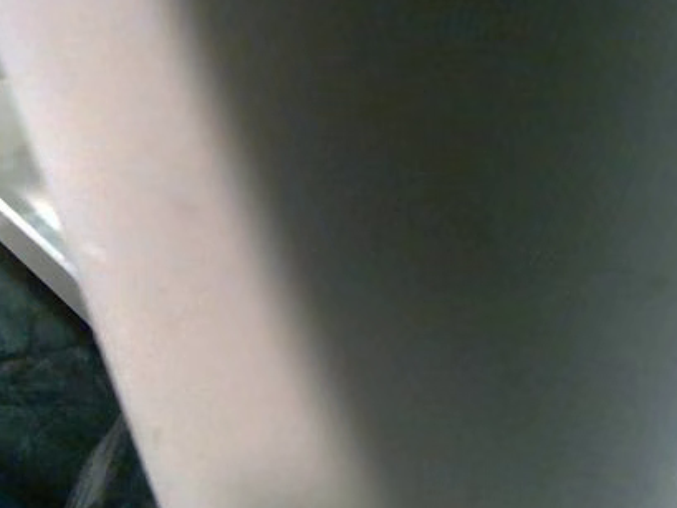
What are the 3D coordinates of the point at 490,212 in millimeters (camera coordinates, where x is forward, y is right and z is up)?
(46, 10, 3)

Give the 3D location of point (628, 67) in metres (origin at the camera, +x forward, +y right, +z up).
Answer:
(0.044, 0.019, 0.012)

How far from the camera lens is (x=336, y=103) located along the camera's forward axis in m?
0.043

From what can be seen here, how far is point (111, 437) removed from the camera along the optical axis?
6.6cm

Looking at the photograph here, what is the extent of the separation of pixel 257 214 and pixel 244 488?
0.080ft

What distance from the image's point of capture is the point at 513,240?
4.7 centimetres

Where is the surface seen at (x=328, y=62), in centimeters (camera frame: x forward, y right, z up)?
(4.2, -0.1, 1.2)

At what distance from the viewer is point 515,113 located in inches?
1.71

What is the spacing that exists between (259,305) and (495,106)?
0.022 meters

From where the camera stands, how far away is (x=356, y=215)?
0.046 m

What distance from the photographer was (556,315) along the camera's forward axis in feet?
0.165

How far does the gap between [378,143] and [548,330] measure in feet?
0.064

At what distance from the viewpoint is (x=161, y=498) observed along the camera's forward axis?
0.061 m

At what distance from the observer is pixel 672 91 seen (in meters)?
0.045

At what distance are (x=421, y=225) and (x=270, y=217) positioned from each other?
0.035 feet

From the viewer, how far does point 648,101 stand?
0.045 metres

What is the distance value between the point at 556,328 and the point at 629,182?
0.039ft
